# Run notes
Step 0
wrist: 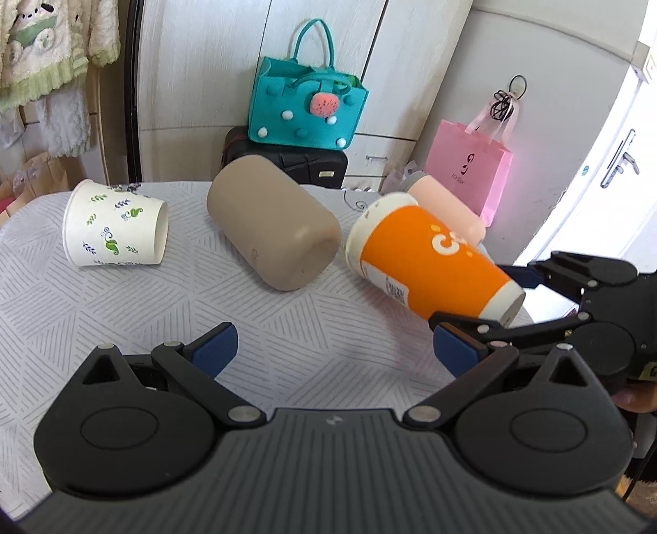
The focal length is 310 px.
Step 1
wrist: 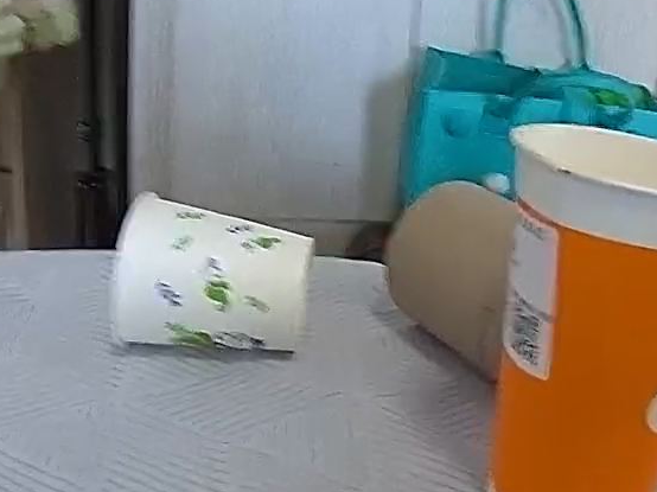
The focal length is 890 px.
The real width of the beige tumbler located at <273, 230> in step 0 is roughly 7.3 centimetres.
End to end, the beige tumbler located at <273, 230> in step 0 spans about 12.1 centimetres.
